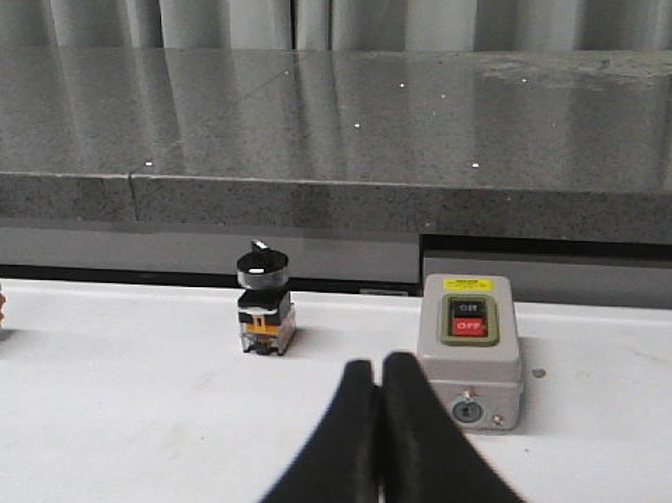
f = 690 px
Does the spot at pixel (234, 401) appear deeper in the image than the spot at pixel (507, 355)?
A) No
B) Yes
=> B)
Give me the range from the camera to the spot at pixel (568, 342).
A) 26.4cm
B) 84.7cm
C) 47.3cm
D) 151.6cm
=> C)
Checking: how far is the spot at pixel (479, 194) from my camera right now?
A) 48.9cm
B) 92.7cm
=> A)
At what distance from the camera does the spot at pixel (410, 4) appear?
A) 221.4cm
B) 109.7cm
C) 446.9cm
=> B)
